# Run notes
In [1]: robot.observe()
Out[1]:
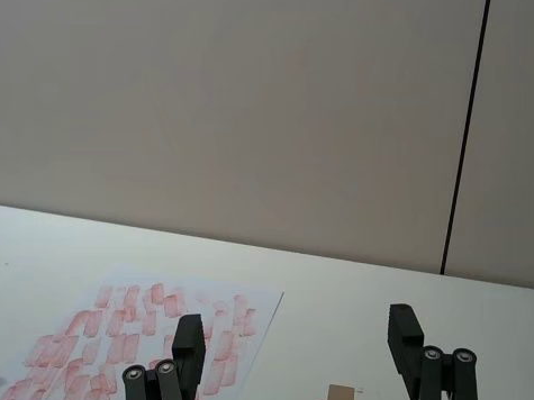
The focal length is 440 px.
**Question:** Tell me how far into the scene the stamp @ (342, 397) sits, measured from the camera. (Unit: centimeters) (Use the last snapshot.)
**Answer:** 29.5

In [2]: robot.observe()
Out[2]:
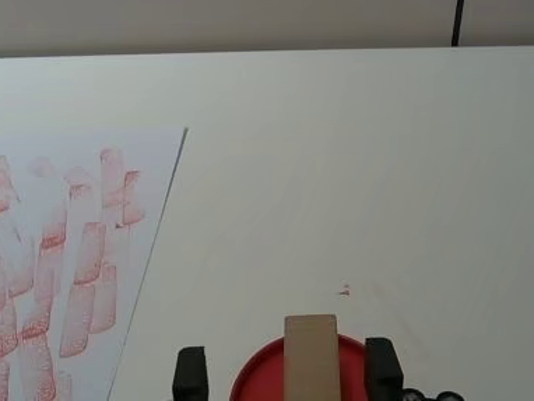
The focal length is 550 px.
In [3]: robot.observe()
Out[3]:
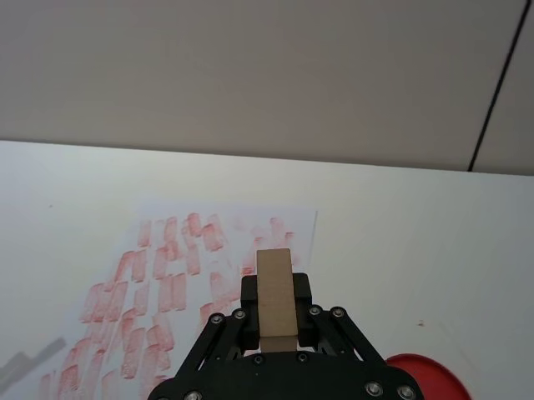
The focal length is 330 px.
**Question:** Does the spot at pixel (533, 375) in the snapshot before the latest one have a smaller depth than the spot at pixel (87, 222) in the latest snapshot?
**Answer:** Yes

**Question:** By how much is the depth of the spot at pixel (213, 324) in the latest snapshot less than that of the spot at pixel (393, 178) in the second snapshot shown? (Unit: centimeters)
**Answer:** 14.9

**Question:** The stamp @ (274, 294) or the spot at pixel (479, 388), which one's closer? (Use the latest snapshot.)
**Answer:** stamp @ (274, 294)

